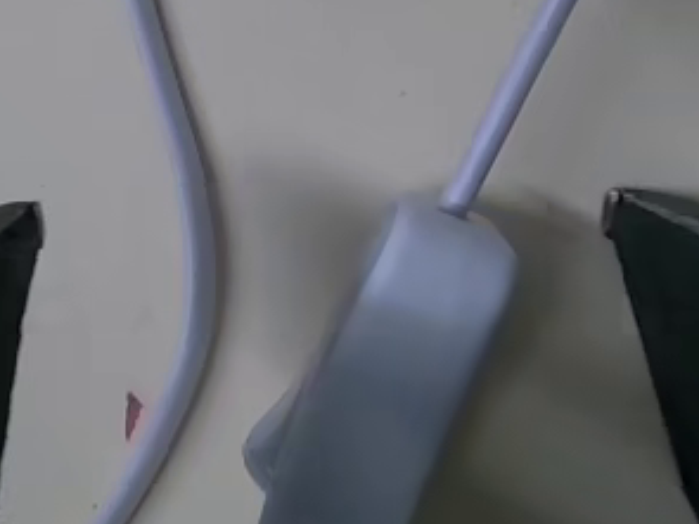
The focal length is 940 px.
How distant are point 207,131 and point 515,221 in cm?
5.0

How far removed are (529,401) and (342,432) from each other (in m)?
0.03

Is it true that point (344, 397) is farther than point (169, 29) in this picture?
No

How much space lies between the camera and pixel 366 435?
0.331ft

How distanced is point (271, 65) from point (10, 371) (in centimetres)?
6.4

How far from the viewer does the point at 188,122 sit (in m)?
0.14

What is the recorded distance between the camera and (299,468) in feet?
0.33

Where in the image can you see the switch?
(363,454)

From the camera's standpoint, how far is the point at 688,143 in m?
0.11

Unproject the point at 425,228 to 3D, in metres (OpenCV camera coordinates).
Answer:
(0.008, -0.004, 0.102)

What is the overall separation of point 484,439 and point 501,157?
0.114 ft

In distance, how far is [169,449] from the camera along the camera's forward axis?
0.15 metres

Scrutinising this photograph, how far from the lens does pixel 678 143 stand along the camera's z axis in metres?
0.11

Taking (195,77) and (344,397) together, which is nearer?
(344,397)

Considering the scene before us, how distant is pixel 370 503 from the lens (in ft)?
0.33

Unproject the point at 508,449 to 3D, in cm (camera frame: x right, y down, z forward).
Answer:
(1.9, 2.2, 11.9)

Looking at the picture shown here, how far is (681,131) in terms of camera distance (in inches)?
4.26
